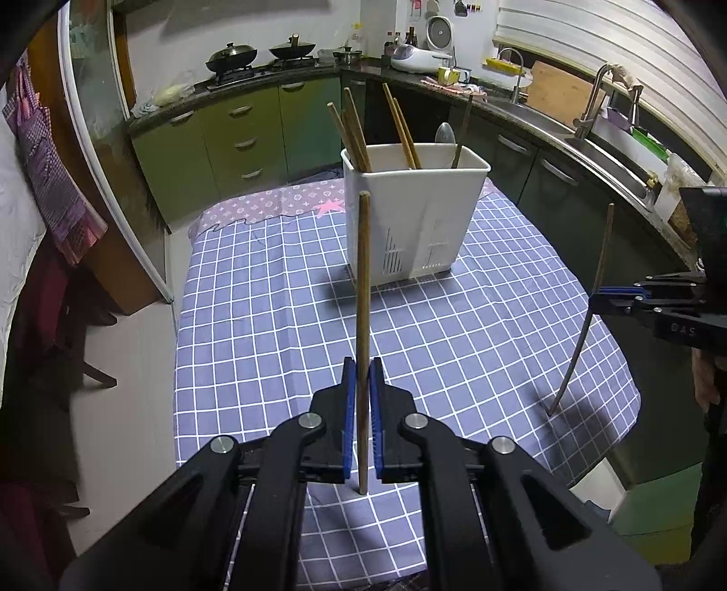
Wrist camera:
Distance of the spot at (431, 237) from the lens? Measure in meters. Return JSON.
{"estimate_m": 0.305}
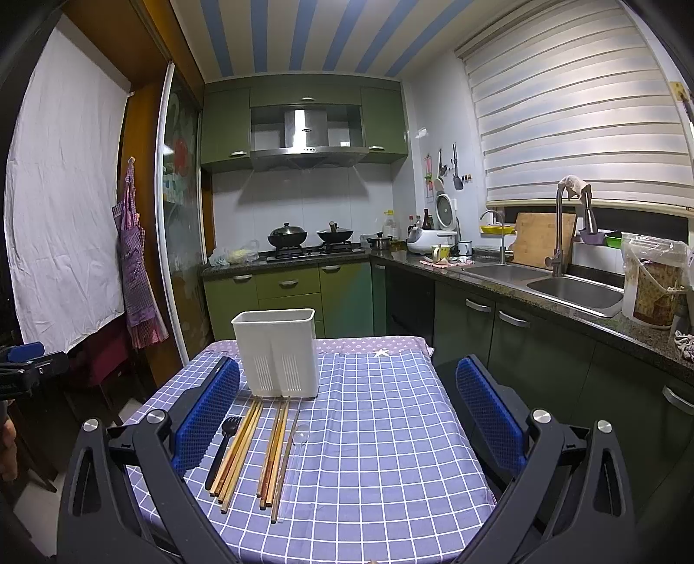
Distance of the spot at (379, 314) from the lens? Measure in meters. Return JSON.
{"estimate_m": 2.022}
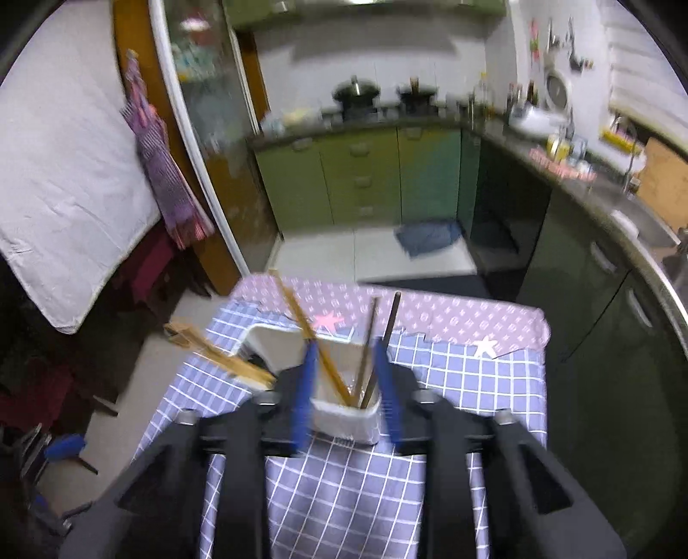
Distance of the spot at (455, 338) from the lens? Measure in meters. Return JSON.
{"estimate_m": 0.387}
